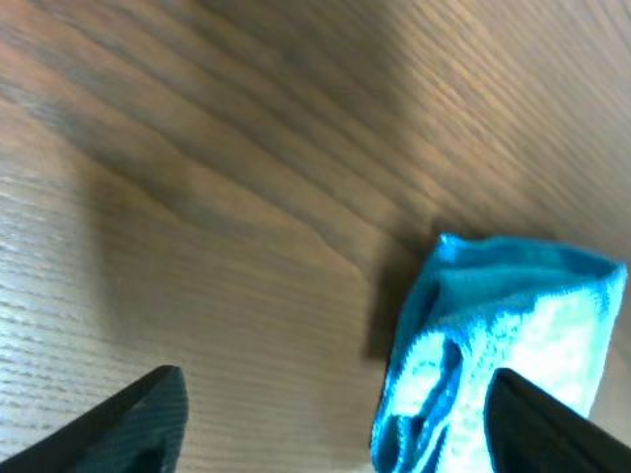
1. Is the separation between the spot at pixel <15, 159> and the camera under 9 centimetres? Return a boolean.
False
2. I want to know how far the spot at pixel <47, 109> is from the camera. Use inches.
About 4.9 inches
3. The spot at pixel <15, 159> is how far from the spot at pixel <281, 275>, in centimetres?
About 9.3 centimetres
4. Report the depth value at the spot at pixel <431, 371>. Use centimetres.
About 16.6 centimetres
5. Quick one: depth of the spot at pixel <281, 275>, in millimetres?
About 169 millimetres
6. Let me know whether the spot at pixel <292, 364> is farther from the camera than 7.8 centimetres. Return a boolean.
True
